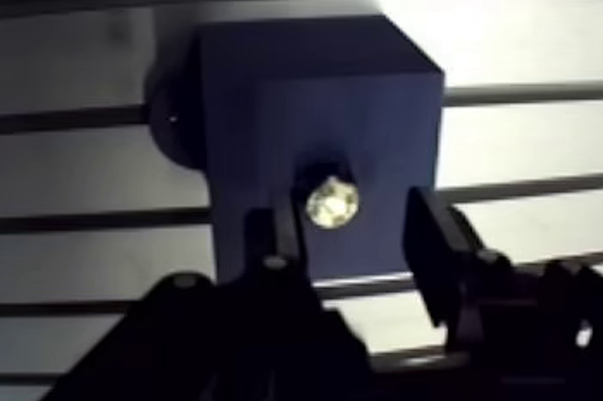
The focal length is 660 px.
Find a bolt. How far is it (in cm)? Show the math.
Position in the image: (331, 202)
Opposite edges: (314, 222), (352, 185)
Span in the image = √((352 - 314)² + (222 - 185)²) = 53 px
Real span ≈ 1.7 cm
Distance = focal length · real span / span in the image = 660 · 1.7 / 53 = 21.2 cm
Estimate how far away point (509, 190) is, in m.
0.302
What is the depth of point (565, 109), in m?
0.280
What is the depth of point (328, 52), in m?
0.214
